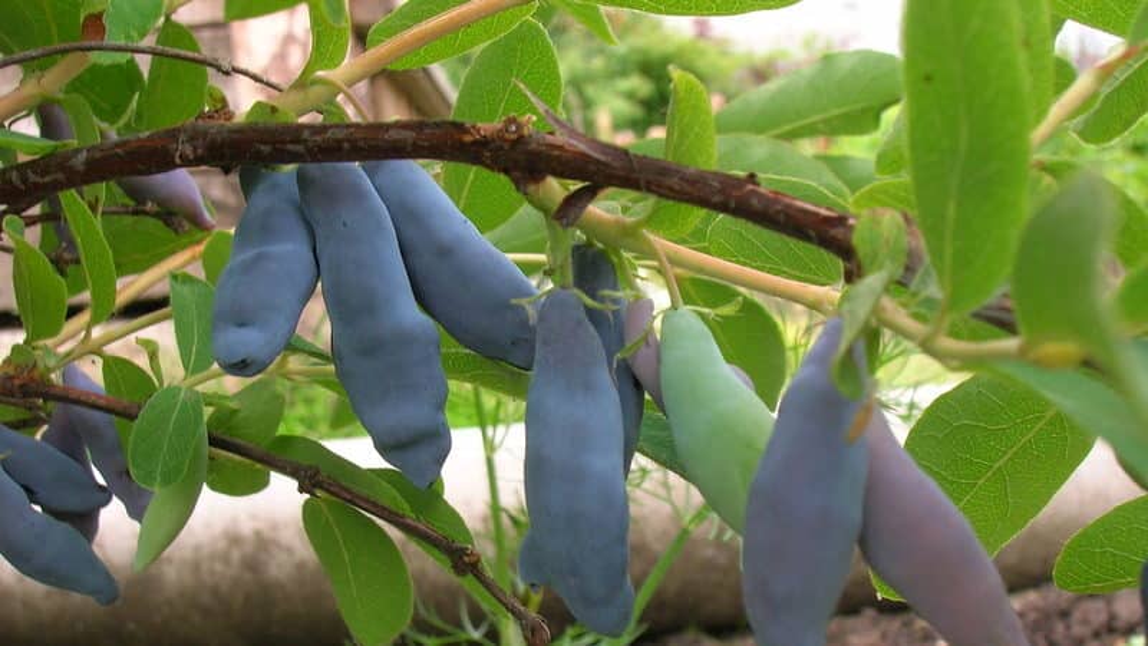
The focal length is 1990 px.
Relative to the camera, the elongated blue fruit at pixel 576,471 sits at a depth of 146 millimetres.
Measured from the camera, the farther of point 1125,536 and point 597,506 is point 1125,536.
As for point 15,540 and point 924,26, the farther away is point 15,540.
The green leaf at pixel 498,104 has a depth from the camera of 197 millimetres.
The green leaf at pixel 498,104 lies at a distance from the elongated blue fruit at pixel 576,471 of about 61 millimetres.
Point 597,506 and point 1125,536 are 58 millimetres apart.
